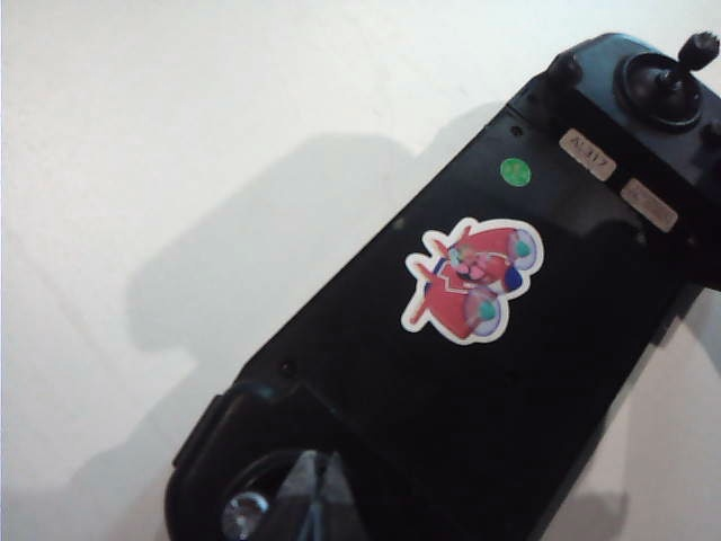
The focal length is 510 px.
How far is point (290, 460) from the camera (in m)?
0.112
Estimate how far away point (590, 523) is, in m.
0.166
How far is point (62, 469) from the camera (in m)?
0.128
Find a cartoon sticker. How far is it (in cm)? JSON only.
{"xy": [479, 267], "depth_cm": 14.9}
